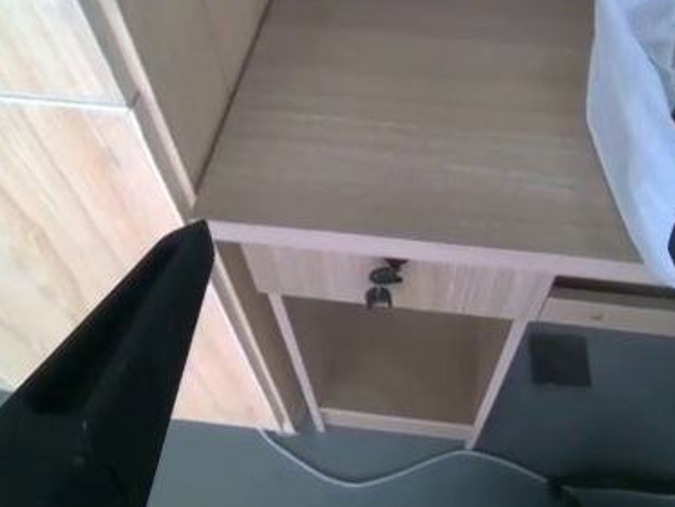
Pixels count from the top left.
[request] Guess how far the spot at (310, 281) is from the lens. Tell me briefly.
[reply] In camera coordinates, the spot at (310, 281) has a depth of 601 mm.
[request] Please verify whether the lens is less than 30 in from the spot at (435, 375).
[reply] No.
